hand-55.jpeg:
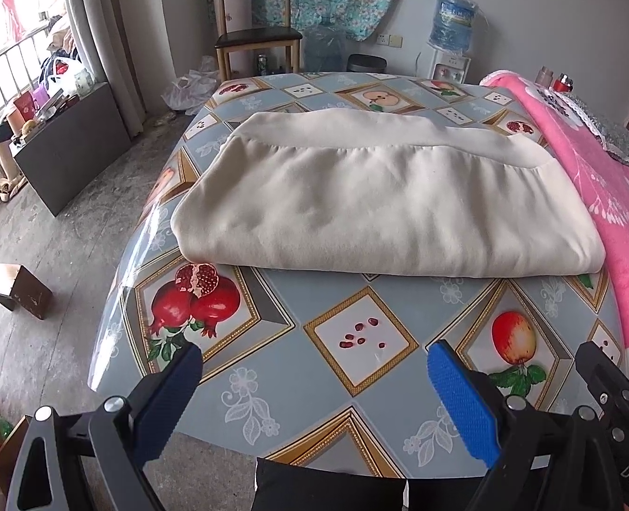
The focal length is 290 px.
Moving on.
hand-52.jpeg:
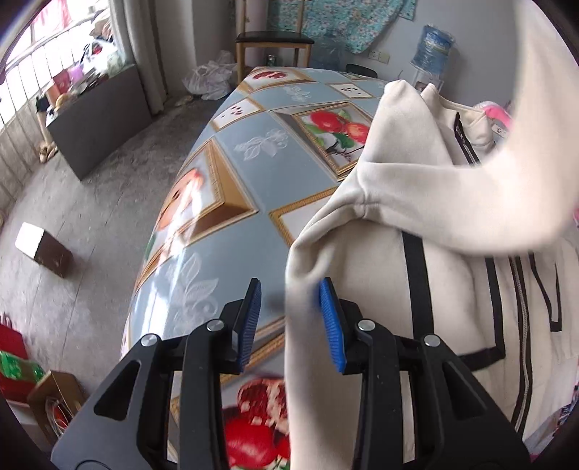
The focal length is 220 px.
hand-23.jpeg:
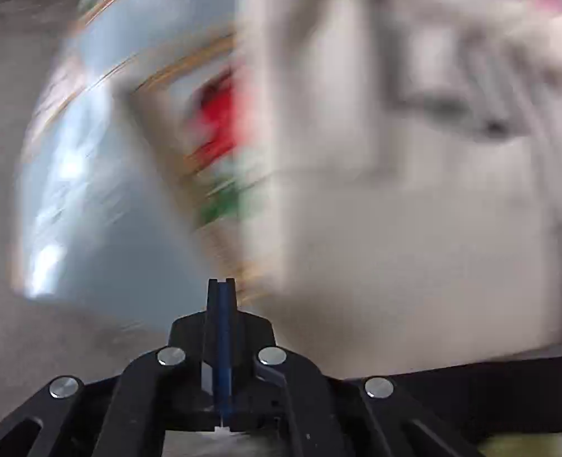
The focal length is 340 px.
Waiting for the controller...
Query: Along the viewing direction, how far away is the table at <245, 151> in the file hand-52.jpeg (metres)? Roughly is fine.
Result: 0.21 metres
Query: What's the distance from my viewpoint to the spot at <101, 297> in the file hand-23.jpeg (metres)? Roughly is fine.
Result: 0.14 metres
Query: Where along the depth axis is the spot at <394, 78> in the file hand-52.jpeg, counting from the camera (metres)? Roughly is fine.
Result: 1.39 metres
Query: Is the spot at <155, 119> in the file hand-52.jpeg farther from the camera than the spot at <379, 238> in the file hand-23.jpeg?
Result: yep
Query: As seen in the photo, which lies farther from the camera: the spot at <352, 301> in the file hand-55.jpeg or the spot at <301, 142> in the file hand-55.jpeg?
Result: the spot at <301, 142> in the file hand-55.jpeg
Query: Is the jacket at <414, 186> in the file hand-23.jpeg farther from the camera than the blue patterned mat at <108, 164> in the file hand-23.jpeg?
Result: yep
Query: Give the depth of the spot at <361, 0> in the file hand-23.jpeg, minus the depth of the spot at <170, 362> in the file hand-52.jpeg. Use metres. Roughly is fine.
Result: 0.13 metres
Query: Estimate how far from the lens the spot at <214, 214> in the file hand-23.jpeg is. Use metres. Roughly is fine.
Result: 0.16 metres
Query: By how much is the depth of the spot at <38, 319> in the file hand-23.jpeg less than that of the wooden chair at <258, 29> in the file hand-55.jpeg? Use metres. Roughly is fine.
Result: 0.68 metres
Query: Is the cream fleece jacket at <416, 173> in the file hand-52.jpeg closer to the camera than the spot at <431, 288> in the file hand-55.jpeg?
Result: yep
